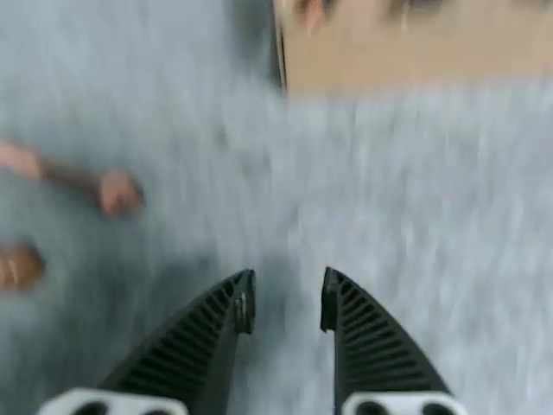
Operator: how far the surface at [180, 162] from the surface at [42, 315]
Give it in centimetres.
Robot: 8.0 centimetres.
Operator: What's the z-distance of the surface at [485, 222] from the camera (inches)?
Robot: 6.2 inches.
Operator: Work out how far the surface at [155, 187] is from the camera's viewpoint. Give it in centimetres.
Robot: 16.8 centimetres.
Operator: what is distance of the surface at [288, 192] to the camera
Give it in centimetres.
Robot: 16.4 centimetres.
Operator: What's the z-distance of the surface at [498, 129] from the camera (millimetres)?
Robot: 173 millimetres.
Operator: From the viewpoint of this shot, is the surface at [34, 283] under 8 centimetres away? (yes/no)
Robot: No.
